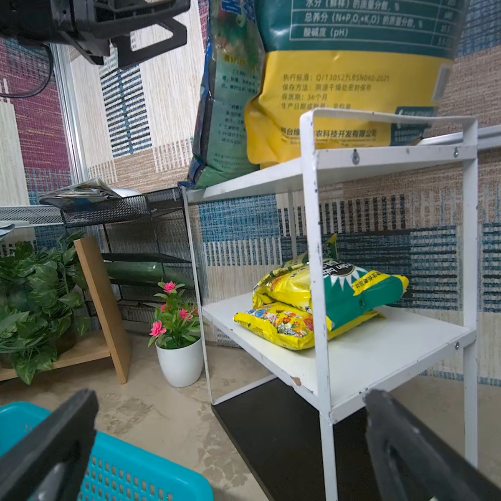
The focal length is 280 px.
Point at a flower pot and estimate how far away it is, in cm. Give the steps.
Pixel: (181, 362)
Opposite edges: (161, 367), (203, 360)
Apparent span = √((203 - 161)² + (367 - 360)²) = 43 px
Actual span ≈ 8.5 cm
Depth = focal length × actual span / apparent span = 280 × 8.5 / 43 = 55.3 cm
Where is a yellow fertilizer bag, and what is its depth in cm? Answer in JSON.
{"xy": [354, 54], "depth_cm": 20.5}
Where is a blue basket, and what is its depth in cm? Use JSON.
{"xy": [128, 474], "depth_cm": 26.8}
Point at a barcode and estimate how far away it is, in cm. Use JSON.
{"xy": [446, 68], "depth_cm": 23.3}
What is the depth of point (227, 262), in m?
0.733
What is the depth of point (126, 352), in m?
0.691
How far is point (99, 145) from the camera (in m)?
0.870
